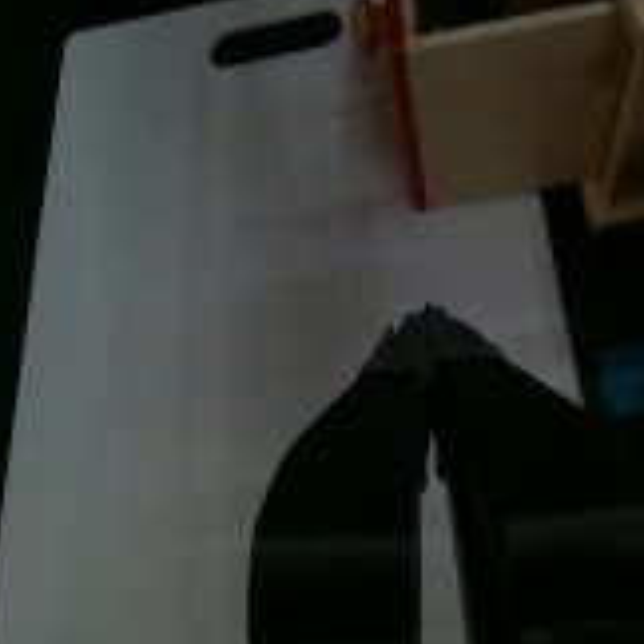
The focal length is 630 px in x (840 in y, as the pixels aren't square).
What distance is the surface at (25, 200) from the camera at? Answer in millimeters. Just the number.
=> 366
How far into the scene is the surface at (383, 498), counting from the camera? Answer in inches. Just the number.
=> 3.1
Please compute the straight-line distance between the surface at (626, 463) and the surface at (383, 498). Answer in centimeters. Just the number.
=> 3.2
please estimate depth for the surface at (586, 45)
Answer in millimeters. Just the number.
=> 217
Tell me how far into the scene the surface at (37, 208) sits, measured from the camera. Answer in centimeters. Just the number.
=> 36.1
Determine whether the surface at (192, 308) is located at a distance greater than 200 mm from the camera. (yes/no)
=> Yes
